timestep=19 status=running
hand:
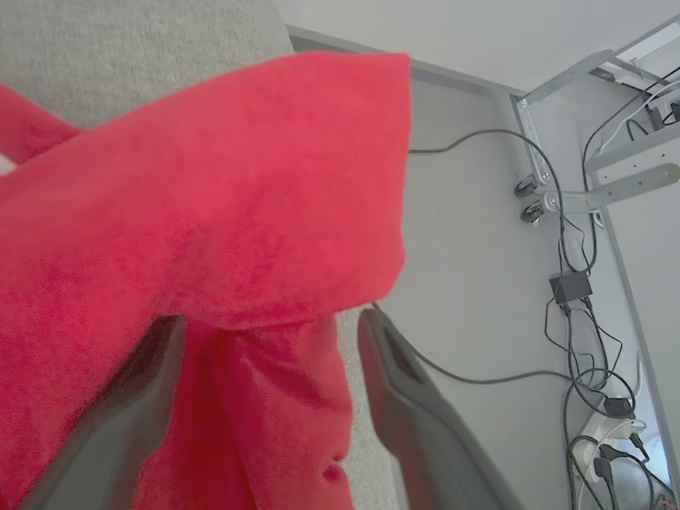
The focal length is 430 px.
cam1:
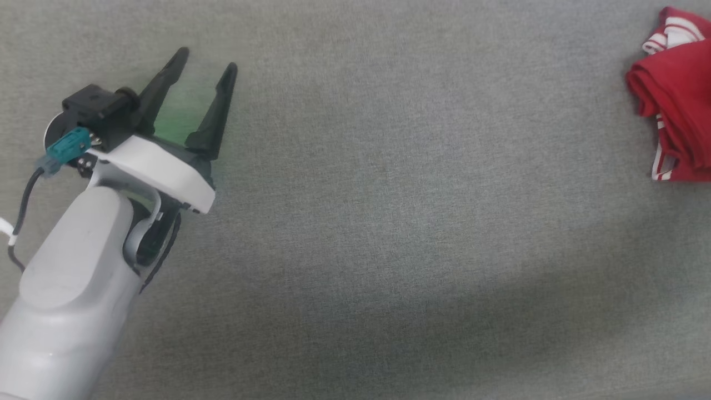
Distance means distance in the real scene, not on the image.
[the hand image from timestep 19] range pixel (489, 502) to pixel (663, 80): 1443 mm.
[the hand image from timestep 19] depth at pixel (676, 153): 825 mm.
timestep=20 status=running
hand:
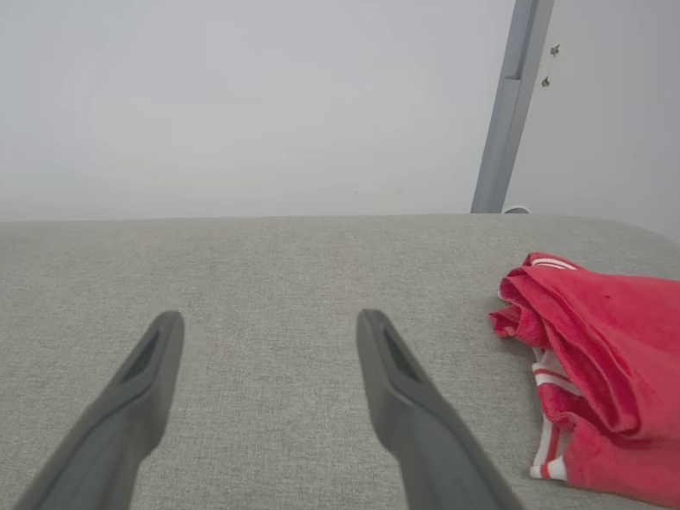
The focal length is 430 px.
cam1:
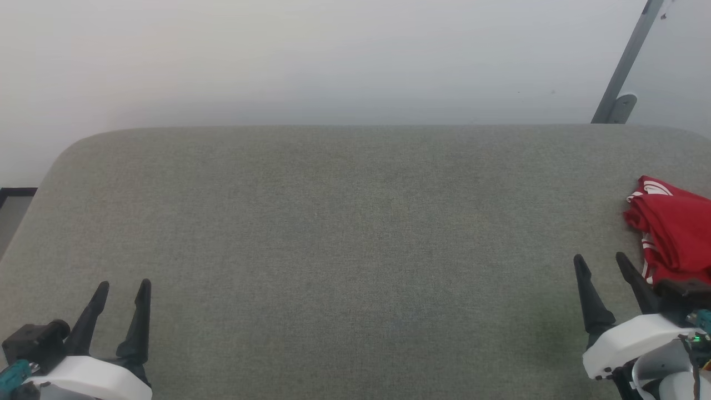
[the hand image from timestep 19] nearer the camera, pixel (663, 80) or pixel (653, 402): Pixel (653, 402).
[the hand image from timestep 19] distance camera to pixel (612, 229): 933 mm.
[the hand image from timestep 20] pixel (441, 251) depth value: 388 mm.
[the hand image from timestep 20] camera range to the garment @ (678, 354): 246 mm.
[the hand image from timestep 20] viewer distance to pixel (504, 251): 399 mm.
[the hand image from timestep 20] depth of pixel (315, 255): 371 mm.
